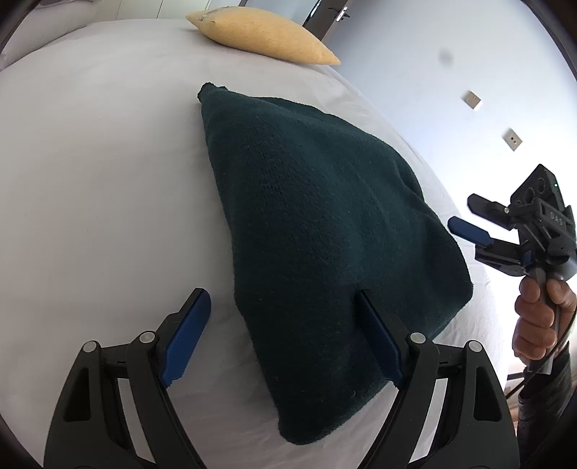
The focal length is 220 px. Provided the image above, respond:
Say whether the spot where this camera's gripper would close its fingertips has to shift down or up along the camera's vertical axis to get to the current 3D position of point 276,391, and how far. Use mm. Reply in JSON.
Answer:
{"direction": "down", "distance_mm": 41}

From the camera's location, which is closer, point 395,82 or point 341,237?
point 341,237

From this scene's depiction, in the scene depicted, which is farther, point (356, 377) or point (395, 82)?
point (395, 82)

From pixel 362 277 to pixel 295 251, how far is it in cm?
4.1

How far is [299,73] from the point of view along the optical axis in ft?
1.601

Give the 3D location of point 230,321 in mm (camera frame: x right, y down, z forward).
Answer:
(-30, 50, 120)

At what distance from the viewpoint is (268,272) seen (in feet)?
0.341

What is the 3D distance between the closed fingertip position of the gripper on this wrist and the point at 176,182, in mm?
118

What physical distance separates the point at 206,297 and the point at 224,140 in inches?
4.00

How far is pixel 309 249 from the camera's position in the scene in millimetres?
103

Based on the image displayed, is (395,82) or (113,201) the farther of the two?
(395,82)

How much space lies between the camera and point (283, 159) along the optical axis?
119mm

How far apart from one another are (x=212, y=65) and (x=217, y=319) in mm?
435

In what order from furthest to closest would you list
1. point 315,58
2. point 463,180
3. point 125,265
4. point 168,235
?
point 463,180, point 315,58, point 168,235, point 125,265

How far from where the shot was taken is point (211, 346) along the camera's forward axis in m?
0.107

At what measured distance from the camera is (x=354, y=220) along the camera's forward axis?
4.86 inches

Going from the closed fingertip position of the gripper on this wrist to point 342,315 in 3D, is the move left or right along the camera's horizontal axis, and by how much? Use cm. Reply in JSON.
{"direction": "right", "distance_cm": 2.8}

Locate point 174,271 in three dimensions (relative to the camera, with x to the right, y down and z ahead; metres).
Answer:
(-0.067, 0.023, 0.128)

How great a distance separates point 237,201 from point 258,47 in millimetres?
540

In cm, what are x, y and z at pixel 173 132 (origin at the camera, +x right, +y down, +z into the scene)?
(-10.8, -10.2, 18.9)

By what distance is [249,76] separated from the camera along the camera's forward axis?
1.142ft

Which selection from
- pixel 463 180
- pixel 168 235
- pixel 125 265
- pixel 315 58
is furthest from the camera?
pixel 463 180

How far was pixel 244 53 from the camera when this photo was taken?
439mm

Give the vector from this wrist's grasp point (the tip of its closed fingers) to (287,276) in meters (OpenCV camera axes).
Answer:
(0.003, -0.016, -0.029)

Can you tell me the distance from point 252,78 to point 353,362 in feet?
1.469

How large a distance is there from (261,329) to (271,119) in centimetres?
12.5

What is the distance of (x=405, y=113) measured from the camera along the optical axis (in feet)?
4.277
